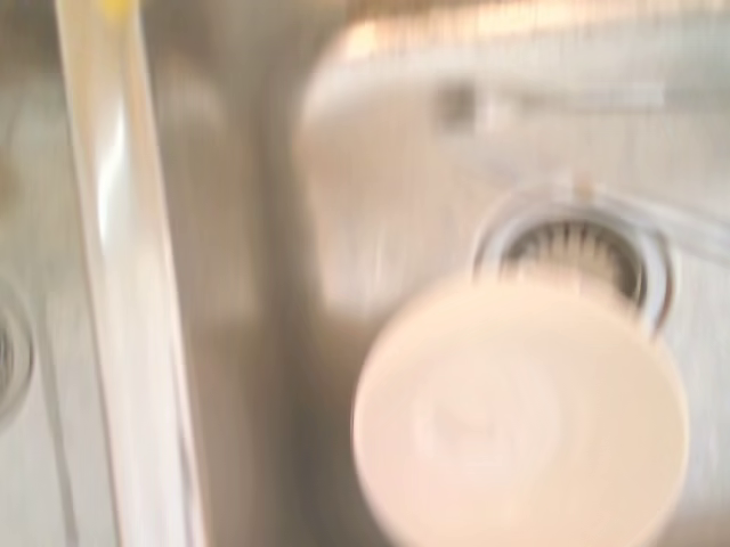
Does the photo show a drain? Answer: Yes.
